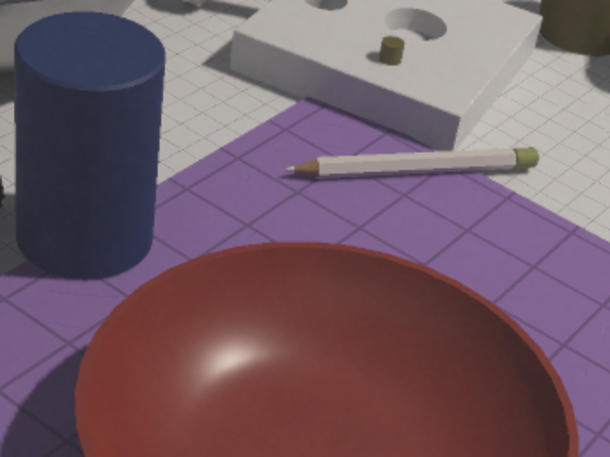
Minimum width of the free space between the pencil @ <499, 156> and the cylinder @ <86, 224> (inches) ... 2.4
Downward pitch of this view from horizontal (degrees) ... 38
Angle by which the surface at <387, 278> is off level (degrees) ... 59
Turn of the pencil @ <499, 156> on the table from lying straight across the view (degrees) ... 15
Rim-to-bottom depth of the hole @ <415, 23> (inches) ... 0.4
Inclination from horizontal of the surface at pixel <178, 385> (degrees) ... 34
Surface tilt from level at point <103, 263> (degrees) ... 90
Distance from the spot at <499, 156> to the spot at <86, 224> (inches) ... 7.0
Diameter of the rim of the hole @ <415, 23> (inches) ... 1.1
